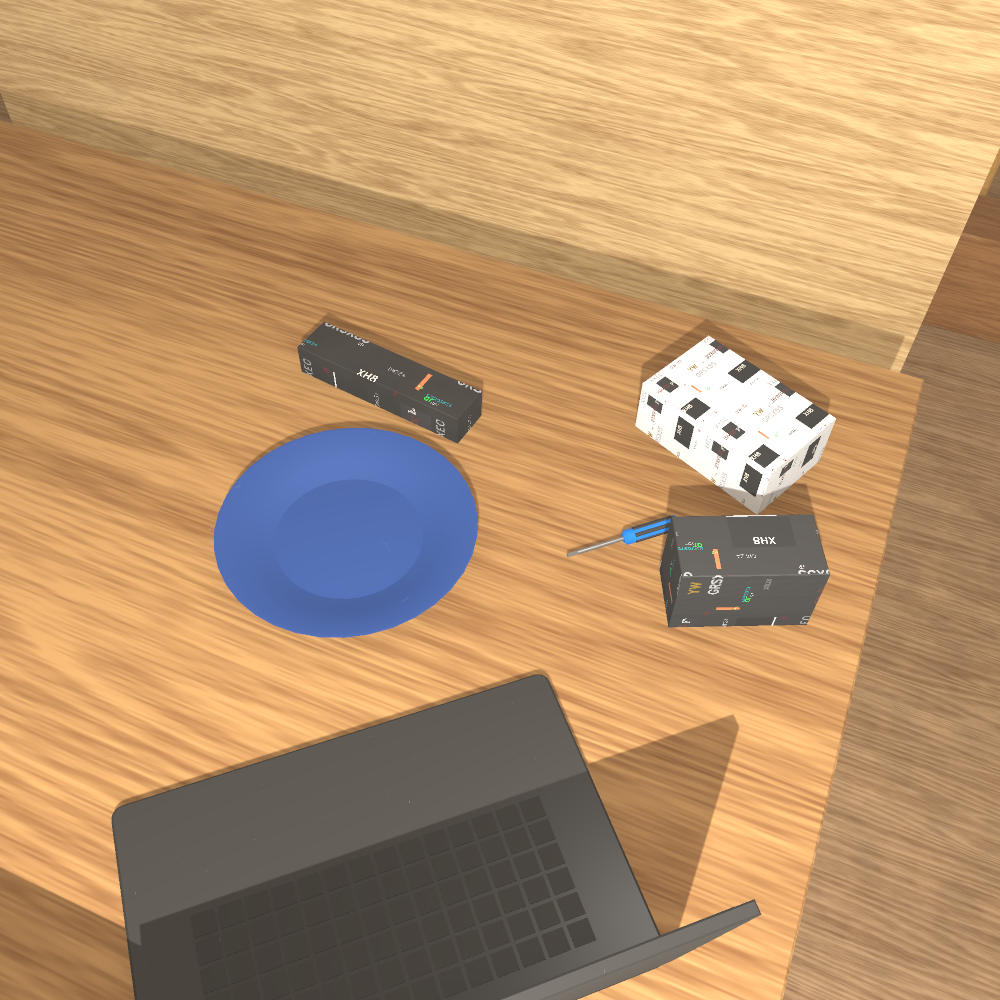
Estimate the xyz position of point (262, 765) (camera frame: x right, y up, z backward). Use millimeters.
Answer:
(-183, -205, -794)

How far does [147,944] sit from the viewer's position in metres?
0.71

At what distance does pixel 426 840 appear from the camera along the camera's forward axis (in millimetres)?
758

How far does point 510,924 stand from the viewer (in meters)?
0.72

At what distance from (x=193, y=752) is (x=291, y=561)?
19.0 cm

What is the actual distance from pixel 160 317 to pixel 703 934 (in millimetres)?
879

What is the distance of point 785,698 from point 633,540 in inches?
7.56

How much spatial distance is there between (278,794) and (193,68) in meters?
1.25

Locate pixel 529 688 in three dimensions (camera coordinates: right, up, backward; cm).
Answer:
(2.4, -15.4, -83.9)

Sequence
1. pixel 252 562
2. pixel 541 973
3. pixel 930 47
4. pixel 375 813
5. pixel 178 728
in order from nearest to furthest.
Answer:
1. pixel 541 973
2. pixel 375 813
3. pixel 178 728
4. pixel 252 562
5. pixel 930 47

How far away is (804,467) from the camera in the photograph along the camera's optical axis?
98.8 cm

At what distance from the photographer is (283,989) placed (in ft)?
2.28

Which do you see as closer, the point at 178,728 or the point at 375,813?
the point at 375,813

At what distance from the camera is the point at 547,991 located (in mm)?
501

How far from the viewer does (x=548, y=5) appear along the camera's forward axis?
4.252 ft

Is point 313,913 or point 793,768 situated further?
point 793,768

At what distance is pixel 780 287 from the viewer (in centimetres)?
146.6
